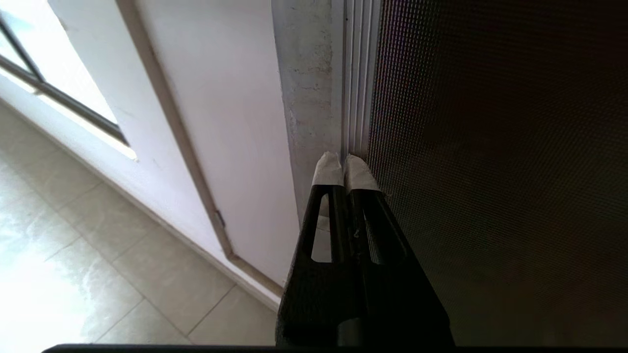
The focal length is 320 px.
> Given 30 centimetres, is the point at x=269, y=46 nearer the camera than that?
nope
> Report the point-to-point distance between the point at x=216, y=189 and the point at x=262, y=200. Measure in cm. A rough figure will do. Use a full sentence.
The actual distance between the point at x=216, y=189 and the point at x=262, y=200 is close to 24 centimetres.
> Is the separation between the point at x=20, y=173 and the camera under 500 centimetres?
yep
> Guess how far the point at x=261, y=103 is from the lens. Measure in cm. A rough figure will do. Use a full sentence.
Judging by eye, the point at x=261, y=103 is 62 centimetres from the camera.
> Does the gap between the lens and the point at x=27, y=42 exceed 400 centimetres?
nope
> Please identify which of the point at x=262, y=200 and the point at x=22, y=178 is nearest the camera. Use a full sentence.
For the point at x=262, y=200 versus the point at x=22, y=178, closer to the camera is the point at x=262, y=200.
